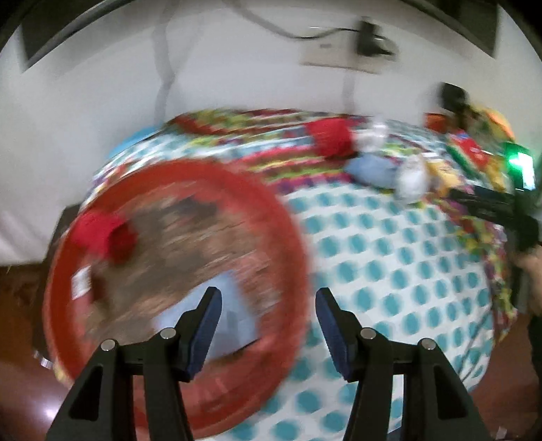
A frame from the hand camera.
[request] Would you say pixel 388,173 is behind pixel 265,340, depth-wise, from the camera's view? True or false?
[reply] true
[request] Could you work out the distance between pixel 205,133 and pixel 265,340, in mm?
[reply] ~361 mm
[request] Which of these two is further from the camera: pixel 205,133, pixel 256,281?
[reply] pixel 205,133
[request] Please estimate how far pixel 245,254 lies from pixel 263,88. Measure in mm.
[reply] ~331 mm
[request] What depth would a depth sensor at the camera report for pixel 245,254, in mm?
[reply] ~226 mm
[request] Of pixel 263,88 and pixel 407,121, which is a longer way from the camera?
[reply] pixel 407,121
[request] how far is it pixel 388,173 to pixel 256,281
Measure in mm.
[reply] ~216 mm
